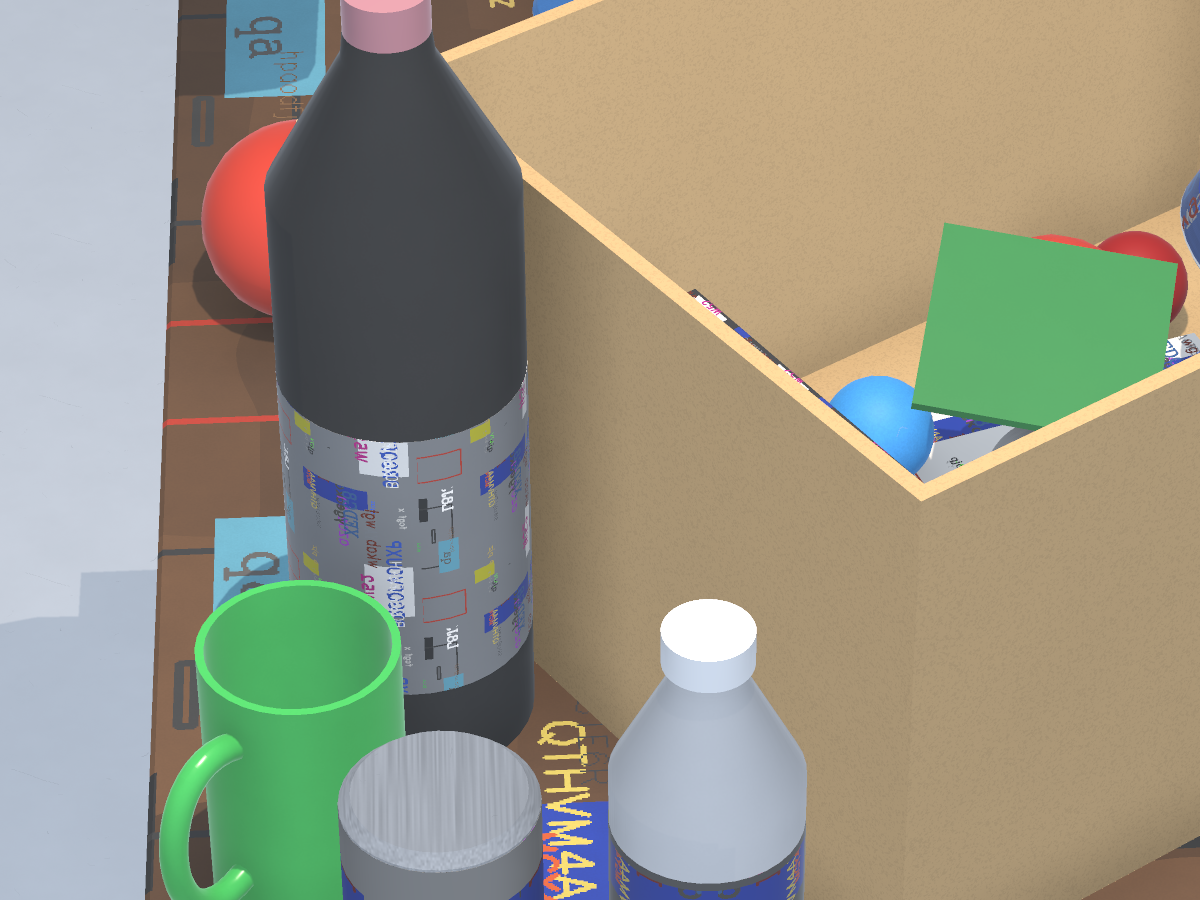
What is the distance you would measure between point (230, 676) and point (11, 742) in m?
1.346

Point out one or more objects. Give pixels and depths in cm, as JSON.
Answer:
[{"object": "mug", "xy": [282, 752], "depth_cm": 155.1}, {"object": "tile", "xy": [1037, 327], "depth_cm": 166.9}]

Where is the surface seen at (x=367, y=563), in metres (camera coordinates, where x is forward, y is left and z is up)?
(1.614, 0.081, -0.040)

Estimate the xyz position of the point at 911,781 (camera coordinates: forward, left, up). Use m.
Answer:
(1.523, -0.103, -0.110)

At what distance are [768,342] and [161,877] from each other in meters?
0.354

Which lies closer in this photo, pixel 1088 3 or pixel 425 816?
pixel 425 816

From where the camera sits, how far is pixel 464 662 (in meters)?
1.647

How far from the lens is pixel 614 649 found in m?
1.665

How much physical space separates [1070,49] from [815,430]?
16.22 inches

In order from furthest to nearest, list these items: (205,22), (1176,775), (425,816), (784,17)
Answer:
(205,22)
(784,17)
(1176,775)
(425,816)

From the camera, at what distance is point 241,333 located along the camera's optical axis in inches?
74.23

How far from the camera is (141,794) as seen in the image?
9.453 ft

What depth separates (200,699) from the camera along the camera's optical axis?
5.143ft

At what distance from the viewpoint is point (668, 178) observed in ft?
5.728

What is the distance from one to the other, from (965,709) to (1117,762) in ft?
0.308

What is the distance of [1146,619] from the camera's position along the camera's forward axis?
1.557 m

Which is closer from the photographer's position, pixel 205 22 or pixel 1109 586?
pixel 1109 586

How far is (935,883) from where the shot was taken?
61.52 inches
